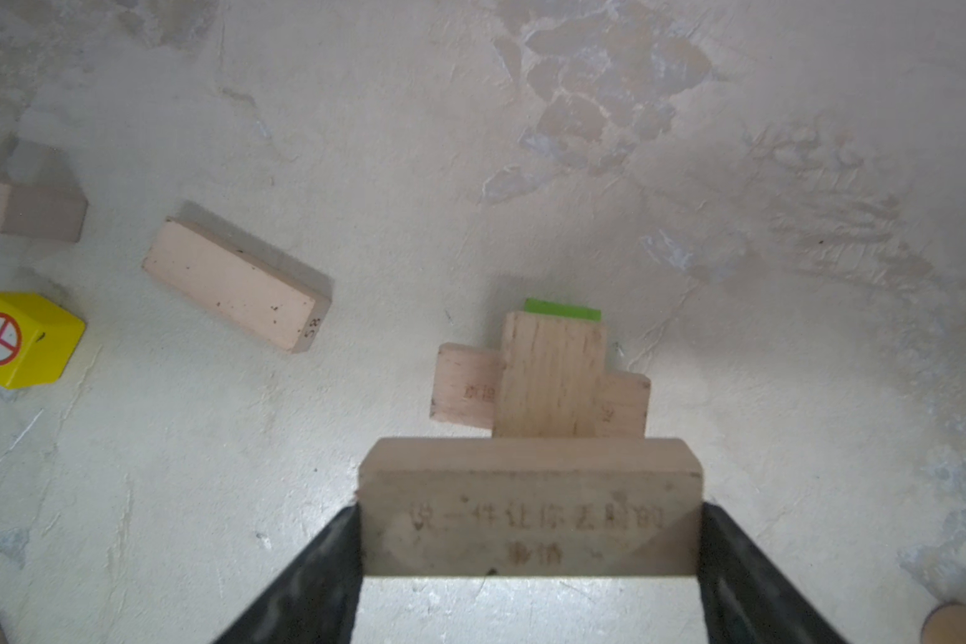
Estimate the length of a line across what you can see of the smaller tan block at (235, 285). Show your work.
Real size ≈ 2.6 cm
Opposite edges: (219, 314), (251, 257)
Size in pixels = √((251 - 219)² + (314 - 257)²) = 65 px
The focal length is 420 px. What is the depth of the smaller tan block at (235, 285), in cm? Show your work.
Distance from the camera = focal length · real size / size in pixels = 420 · 2.6 / 65 = 16.8 cm
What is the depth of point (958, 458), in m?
0.18
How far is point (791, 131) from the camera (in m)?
0.19
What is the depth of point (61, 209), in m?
0.19
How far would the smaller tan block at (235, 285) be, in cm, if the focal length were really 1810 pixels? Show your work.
Distance from the camera = focal length · real size / size in pixels = 1810 · 2.6 / 65 = 72.4 cm
